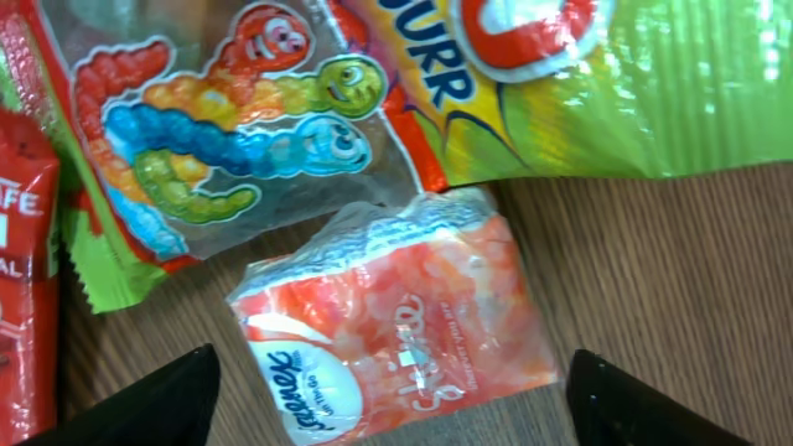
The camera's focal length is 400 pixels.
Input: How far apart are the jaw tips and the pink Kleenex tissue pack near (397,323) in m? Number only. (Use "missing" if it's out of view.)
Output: 0.011
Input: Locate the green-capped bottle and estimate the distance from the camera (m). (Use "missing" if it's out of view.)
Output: missing
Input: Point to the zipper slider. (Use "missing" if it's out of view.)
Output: missing
